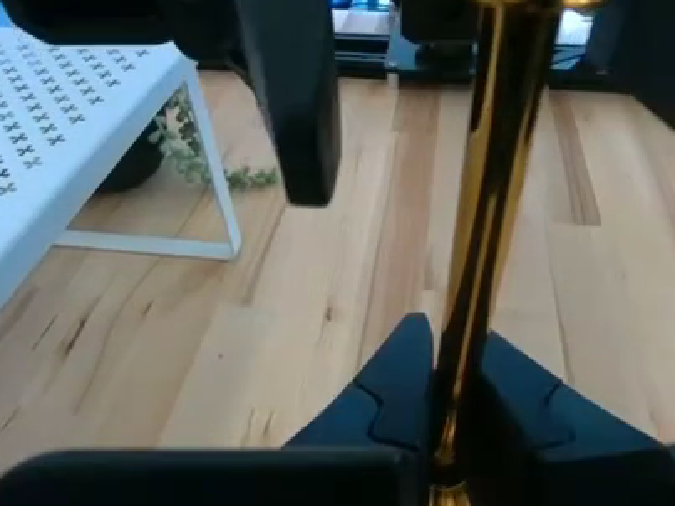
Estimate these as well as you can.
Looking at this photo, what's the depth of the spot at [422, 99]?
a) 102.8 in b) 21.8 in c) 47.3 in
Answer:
b) 21.8 in
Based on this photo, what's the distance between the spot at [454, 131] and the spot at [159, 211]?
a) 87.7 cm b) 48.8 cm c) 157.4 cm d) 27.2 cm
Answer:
d) 27.2 cm
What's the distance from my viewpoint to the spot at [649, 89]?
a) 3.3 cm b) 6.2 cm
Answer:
b) 6.2 cm
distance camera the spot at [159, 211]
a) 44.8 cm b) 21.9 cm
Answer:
a) 44.8 cm
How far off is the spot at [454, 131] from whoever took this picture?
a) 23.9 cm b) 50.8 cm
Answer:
b) 50.8 cm
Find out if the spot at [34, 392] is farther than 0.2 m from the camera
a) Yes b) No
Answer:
a) Yes
